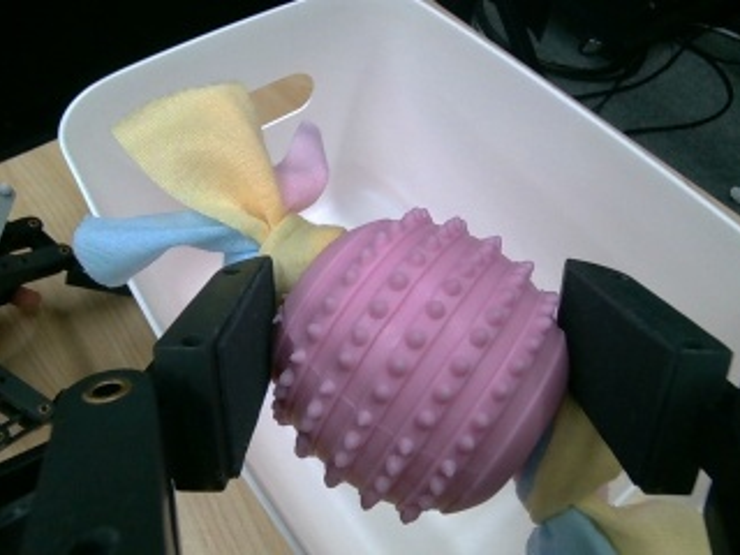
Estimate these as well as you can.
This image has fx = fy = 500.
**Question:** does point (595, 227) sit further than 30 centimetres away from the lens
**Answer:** No.

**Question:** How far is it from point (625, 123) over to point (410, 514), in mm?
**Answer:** Roughly 1486 millimetres in a straight line.

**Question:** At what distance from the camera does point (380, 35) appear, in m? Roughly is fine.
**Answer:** 0.27 metres or so.

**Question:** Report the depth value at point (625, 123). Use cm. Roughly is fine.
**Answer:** About 133 centimetres.

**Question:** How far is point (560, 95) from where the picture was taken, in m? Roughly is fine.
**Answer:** Looks like 0.21 metres.

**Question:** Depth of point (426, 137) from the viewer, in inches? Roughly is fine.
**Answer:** Point (426, 137) sits about 12 inches away.

